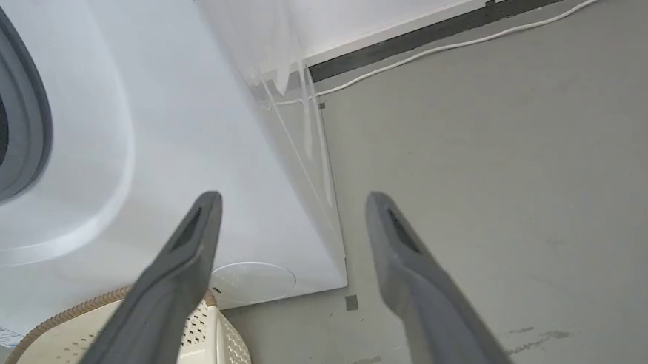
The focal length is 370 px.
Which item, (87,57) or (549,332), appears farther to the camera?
(549,332)

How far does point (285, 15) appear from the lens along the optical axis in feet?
2.025

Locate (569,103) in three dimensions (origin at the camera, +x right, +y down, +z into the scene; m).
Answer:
(0.388, -0.125, 0.613)

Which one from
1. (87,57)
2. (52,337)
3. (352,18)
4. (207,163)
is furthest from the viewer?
(352,18)

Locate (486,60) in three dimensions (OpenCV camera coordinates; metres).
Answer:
(0.310, -0.236, 0.734)

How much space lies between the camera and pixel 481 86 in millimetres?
691

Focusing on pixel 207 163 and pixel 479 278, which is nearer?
pixel 207 163

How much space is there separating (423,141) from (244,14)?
0.426 meters

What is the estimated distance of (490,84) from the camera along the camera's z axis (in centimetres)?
68.9

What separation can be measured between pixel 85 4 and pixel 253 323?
17.45 inches

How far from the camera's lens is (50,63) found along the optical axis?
0.233 metres

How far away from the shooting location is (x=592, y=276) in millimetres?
447

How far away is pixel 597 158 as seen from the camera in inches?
21.25

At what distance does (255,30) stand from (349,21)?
48.5 centimetres

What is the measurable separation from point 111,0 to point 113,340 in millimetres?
205

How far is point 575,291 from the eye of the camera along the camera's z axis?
0.442 meters

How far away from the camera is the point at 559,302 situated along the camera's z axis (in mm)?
439

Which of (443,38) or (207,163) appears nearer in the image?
(207,163)

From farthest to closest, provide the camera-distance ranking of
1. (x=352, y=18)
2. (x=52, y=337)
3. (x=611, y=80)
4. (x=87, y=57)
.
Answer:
(x=352, y=18), (x=611, y=80), (x=52, y=337), (x=87, y=57)

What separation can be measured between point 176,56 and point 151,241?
218mm

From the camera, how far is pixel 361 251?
0.546m

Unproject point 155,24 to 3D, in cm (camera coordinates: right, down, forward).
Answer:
(-10.1, -9.5, 20.5)

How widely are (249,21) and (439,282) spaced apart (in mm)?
298
